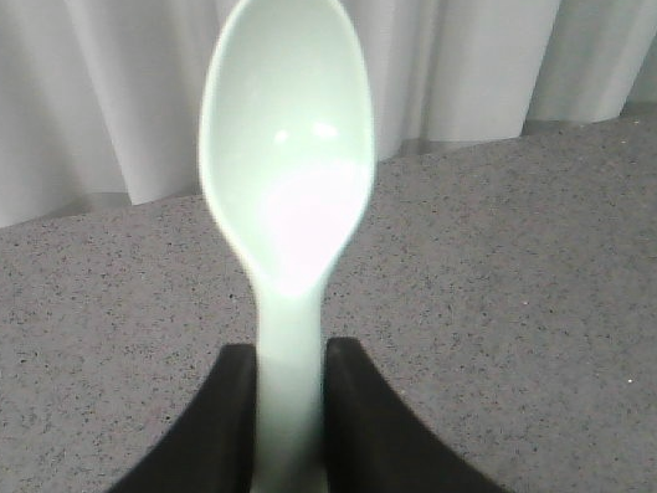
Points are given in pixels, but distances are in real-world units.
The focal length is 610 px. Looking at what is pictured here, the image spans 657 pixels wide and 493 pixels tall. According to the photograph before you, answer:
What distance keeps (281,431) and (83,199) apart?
2.053 feet

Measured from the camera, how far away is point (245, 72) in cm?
13.0

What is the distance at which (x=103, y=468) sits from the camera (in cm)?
46.1

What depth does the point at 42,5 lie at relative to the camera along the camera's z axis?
51.2cm

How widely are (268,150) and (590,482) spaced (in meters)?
0.426

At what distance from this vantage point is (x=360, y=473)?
8.3 centimetres

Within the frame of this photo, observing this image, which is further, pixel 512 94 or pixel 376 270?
pixel 512 94

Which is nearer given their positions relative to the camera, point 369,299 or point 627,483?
point 627,483

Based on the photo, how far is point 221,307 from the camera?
0.553 m

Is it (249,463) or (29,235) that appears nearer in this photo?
(249,463)

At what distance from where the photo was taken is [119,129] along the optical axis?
56.6 cm

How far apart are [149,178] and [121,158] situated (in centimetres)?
4.5

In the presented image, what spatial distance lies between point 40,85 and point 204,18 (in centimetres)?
17.6

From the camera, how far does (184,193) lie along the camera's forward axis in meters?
0.672

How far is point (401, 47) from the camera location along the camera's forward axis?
58.8cm

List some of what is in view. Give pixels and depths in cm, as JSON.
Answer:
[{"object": "mint-green spoon", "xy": [289, 168], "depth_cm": 13.5}, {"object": "white curtain", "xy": [91, 81], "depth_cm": 52.5}]

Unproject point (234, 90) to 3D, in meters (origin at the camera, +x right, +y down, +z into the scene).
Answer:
(-0.020, -0.033, 0.130)

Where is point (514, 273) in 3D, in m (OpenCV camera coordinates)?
(0.169, 0.025, 0.578)
